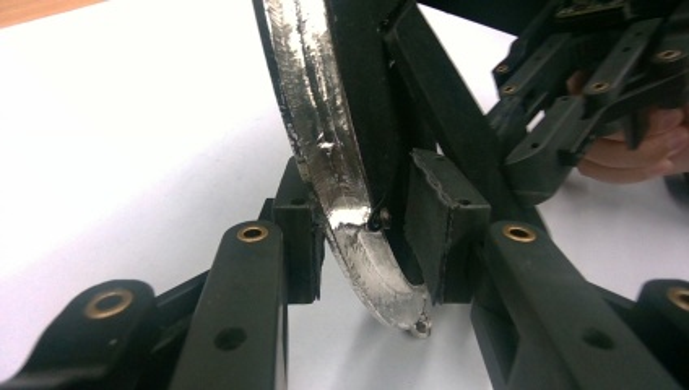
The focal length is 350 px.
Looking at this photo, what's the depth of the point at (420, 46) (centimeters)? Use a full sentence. From where the picture was taken, the point at (420, 46) is about 10.2cm away.
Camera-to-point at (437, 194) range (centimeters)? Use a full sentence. The point at (437, 194) has a depth from the camera of 8.5cm.
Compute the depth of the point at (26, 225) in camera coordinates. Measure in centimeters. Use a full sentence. The camera's distance to the point at (26, 225) comes out to 15.8cm.
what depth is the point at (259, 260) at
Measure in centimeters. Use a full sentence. The distance between the lens and the point at (259, 260) is 6.8cm.
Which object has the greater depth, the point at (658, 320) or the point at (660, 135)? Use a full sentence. Depth comparison of the point at (658, 320) and the point at (660, 135): the farther is the point at (660, 135).
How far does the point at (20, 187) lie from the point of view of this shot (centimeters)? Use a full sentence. The camera's distance to the point at (20, 187) comes out to 17.0cm.
